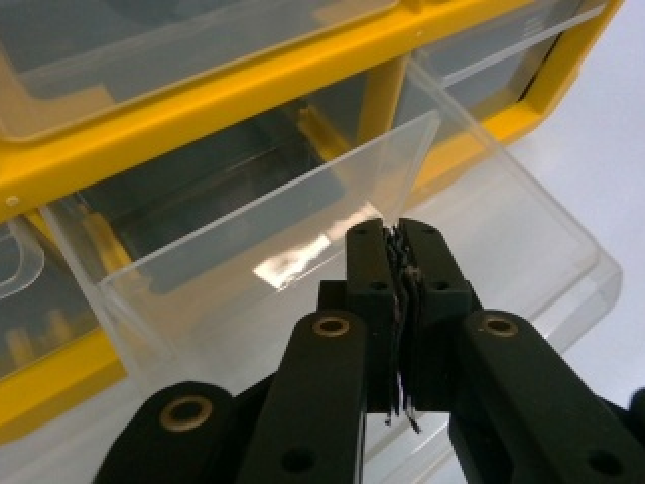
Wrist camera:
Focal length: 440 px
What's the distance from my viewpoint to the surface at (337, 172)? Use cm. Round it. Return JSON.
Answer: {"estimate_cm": 14}
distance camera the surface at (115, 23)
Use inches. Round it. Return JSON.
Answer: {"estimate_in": 4}
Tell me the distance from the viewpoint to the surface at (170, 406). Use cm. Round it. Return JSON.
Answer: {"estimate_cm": 6}
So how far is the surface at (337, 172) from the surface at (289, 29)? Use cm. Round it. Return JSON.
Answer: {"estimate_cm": 4}
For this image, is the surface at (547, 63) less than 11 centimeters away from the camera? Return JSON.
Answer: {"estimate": false}
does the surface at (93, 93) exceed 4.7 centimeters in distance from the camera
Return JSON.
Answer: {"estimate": true}
